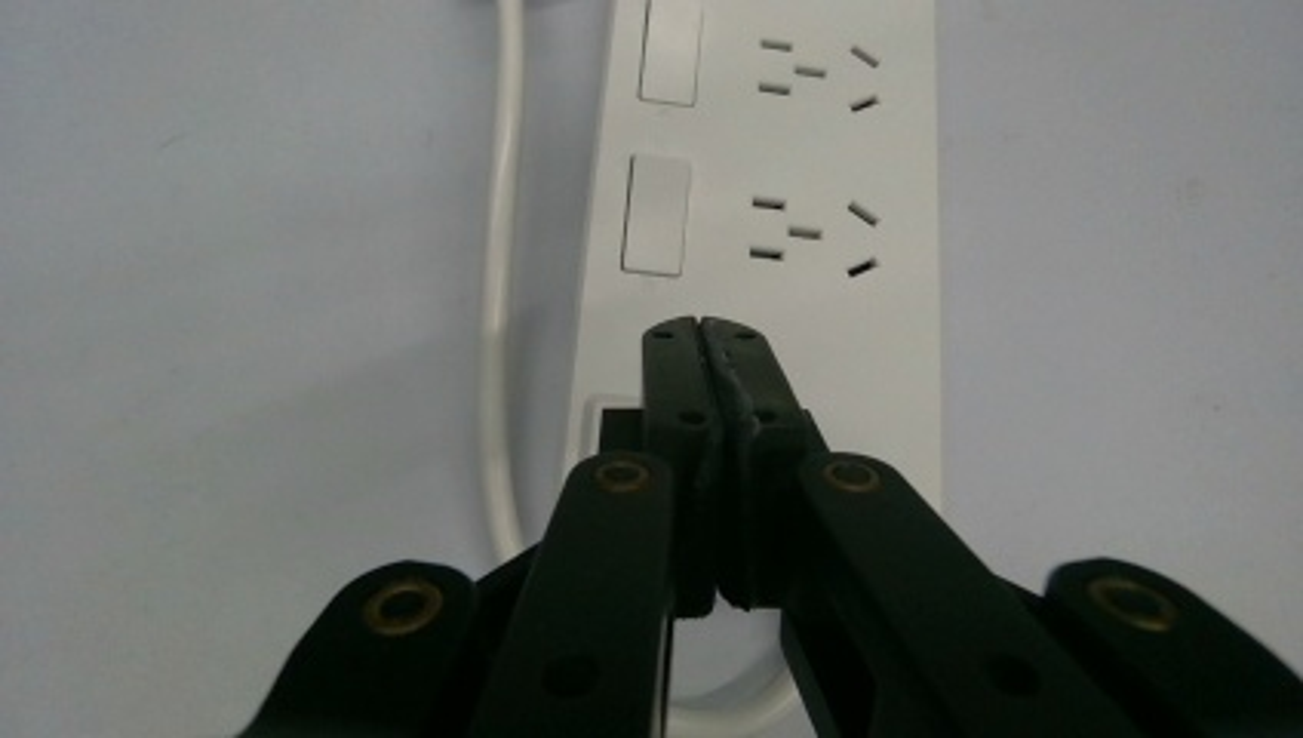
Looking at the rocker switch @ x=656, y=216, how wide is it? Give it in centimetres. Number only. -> 1.4
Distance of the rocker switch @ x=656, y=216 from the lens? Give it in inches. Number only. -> 6.1
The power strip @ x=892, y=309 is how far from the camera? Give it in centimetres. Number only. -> 15.5
